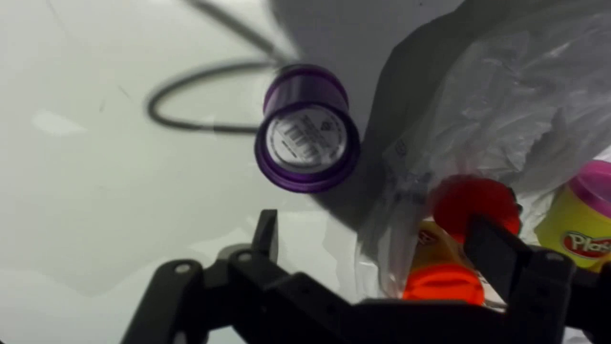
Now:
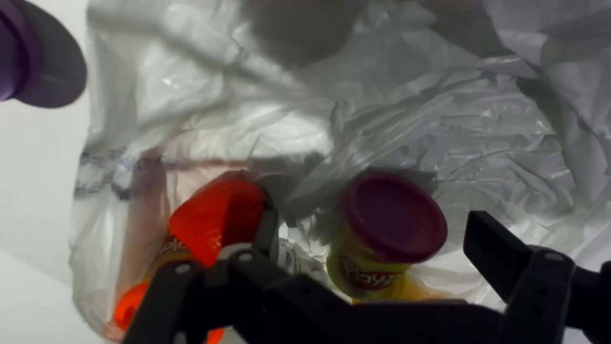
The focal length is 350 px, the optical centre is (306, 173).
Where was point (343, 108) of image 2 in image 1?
[568, 112]
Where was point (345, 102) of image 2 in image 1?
[571, 106]
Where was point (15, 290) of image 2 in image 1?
hidden
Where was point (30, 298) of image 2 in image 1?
hidden
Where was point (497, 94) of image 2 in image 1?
out of view
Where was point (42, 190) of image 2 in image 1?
[304, 212]
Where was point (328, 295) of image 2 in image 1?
on the gripper
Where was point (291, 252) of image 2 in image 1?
hidden
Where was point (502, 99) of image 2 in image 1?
out of view
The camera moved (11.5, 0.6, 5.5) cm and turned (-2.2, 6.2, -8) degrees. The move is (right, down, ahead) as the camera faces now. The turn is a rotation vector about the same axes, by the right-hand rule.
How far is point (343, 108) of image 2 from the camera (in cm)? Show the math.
Same point in image 1: (568, 112)
Lens distortion: small
Corrected for the turn = (568, 112) rotated by (2.2, -6.2, 8) degrees = (521, 135)
Parallax in x = 521 - 343 = 178 px
Pixels from centre = 521 - 306 = 215 px
Depth = (focal length * move right - pixels from centre * move ahead) / parallax = (350 * 11.5 - 215 * 5.5) / 178 = (4025 - 1182.5) / 178 = 2842.5 / 178 = 16.0 cm
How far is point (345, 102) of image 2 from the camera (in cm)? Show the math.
Same point in image 1: (571, 106)
Lens distortion: small
Corrected for the turn = (571, 106) rotated by (2.2, -6.2, 8) degrees = (524, 130)
Parallax in x = 524 - 345 = 179 px
Pixels from centre = 524 - 306 = 218 px
Depth = (focal length * move right - pixels from centre * move ahead) / parallax = (350 * 11.5 - 218 * 5.5) / 179 = (4025 - 1199) / 179 = 2826 / 179 = 15.8 cm
